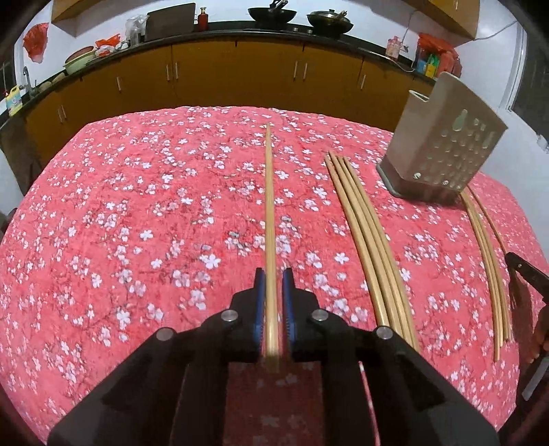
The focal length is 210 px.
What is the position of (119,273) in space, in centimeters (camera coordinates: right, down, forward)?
(-10.8, 3.5, 11.6)

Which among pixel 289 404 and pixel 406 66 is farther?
pixel 406 66

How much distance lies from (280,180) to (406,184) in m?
0.134

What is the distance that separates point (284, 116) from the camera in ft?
0.904

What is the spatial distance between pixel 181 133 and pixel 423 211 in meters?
0.303

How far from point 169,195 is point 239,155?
3.28 inches

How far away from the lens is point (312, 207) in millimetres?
176

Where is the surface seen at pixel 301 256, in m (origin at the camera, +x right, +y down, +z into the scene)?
(0.019, 0.023, 0.144)

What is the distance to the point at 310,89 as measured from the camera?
1098mm

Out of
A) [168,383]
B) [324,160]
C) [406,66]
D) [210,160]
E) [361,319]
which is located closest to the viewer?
[168,383]

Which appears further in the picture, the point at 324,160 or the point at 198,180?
the point at 324,160

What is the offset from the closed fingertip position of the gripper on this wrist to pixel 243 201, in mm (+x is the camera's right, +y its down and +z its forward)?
(-24, -53, 39)

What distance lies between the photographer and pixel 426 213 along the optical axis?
0.191 metres

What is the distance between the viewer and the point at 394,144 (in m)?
0.190

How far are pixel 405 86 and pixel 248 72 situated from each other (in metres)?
1.056

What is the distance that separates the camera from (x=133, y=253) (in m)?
0.128

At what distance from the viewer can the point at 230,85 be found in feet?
3.437

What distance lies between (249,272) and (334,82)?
1345mm

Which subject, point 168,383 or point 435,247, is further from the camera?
point 435,247

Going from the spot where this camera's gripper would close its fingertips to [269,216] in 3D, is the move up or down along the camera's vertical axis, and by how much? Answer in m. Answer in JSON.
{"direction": "up", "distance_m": 0.040}

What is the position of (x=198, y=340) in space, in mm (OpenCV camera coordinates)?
(-25, 40, 60)

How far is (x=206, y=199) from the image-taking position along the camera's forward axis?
16.7 centimetres

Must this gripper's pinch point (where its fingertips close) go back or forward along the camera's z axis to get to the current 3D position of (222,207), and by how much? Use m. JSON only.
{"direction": "forward", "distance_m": 0.034}

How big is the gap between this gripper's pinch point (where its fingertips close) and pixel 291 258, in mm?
21

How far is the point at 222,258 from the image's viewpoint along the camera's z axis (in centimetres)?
13.6

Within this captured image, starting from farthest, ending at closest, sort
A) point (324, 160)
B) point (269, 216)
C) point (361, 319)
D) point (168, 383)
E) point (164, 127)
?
point (164, 127)
point (324, 160)
point (269, 216)
point (361, 319)
point (168, 383)

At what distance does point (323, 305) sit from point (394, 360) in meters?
0.074
